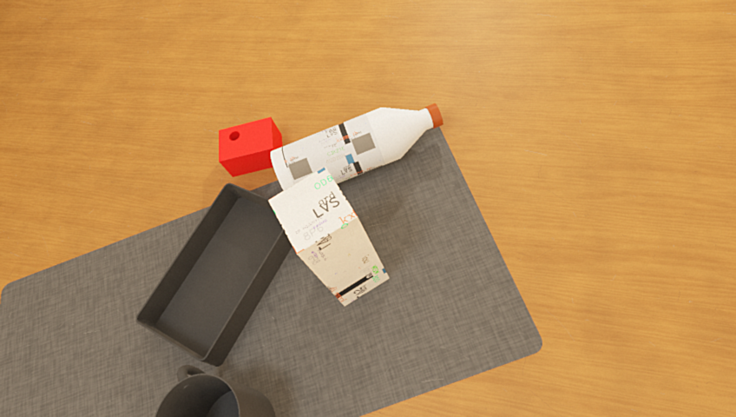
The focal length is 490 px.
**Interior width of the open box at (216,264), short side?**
0.108 meters

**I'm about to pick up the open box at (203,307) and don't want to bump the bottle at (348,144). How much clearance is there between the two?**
0.012 meters

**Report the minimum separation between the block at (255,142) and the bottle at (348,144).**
0.009 meters

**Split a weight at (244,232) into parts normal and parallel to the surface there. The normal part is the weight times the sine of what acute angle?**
90 degrees

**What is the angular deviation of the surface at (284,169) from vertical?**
65 degrees

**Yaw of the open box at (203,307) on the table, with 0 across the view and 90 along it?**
62 degrees

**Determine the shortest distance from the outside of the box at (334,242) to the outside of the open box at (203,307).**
0.046 meters

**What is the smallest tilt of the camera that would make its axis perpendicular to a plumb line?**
61 degrees

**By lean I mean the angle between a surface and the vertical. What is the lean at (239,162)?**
0 degrees

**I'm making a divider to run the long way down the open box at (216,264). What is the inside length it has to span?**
0.199 meters

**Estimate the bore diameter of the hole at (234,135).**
0.016 meters

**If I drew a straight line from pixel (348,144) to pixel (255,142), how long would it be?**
0.143 meters

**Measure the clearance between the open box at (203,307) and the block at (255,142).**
0.036 meters

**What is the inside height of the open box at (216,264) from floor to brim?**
0.038 meters

